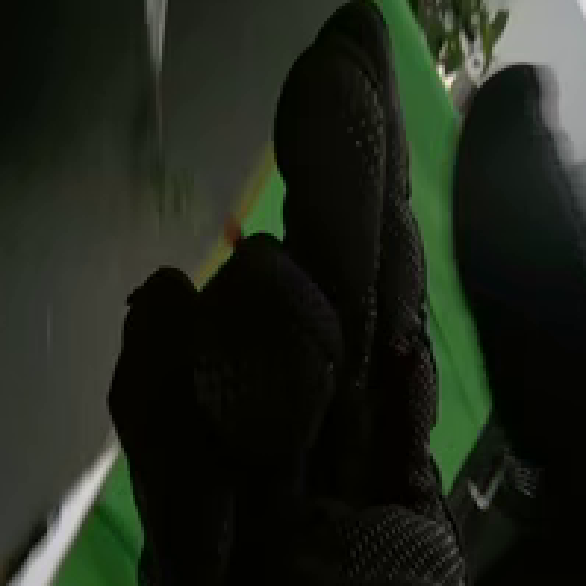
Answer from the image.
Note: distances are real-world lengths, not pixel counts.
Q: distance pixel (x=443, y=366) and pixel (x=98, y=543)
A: Straight line: 1.46 meters.
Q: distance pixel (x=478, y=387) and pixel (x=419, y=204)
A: Straight line: 0.50 meters.
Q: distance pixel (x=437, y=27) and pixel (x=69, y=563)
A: Straight line: 2.76 meters.
